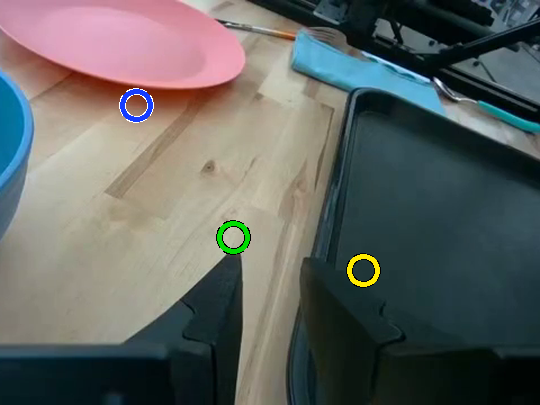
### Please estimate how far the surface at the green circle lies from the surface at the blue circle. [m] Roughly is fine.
0.14m

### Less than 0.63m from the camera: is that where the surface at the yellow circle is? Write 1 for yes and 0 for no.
1

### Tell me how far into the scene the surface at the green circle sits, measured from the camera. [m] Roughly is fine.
0.22m

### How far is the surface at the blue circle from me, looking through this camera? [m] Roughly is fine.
0.28m

